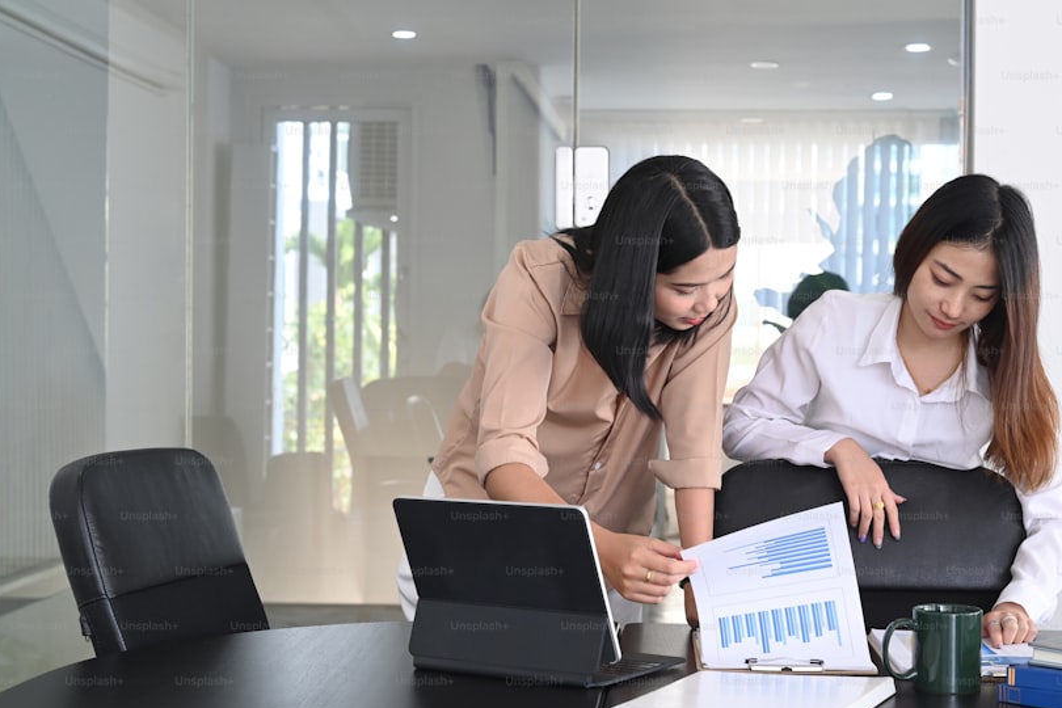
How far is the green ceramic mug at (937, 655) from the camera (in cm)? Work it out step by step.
Edge pixels: (880, 649), (981, 649)
Physical size ≈ 12.9 cm
Apparent size = 981 - 880 = 101 px
Focal length ≈ 1300 px
Depth = focal length · physical size / apparent size = 1300 · 12.9 / 101 = 166.0 cm
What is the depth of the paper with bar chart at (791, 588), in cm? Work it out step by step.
Edge pixels: (821, 505), (855, 674)
Physical size ≈ 23.4 cm
Apparent size = √((855 - 821)² + (674 - 505)²) = 172 px
Depth = focal length · physical size / apparent size = 1300 · 23.4 / 172 = 176.9 cm
